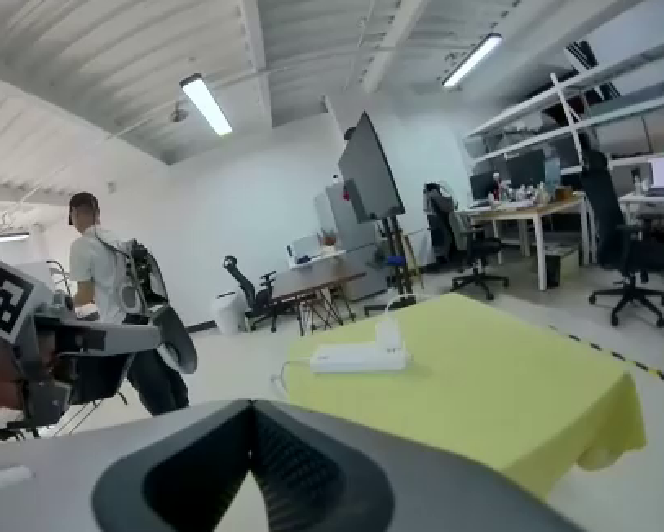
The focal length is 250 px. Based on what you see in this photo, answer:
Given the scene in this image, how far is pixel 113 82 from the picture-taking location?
1.301m

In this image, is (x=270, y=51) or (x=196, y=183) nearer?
(x=270, y=51)

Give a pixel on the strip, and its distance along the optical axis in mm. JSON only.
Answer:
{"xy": [353, 358], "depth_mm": 559}

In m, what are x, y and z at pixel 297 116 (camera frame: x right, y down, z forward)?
(-0.409, -2.266, 3.450)

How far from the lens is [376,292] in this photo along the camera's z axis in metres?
3.384

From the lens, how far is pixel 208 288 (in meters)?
3.447

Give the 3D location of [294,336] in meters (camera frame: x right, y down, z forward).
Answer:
(-0.395, 0.791, 2.662)

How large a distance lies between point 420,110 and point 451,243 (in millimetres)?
2490

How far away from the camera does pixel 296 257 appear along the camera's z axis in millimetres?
2670

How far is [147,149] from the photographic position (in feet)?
8.215

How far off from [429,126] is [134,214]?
194.62 inches

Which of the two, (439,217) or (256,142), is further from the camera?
(256,142)

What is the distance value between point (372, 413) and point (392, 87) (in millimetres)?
4483

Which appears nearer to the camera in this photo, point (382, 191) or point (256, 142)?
point (382, 191)

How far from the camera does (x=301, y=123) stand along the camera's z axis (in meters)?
3.447

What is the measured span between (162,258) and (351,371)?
382.9cm

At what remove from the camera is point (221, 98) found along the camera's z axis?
242.3cm

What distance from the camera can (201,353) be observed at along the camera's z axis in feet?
8.702
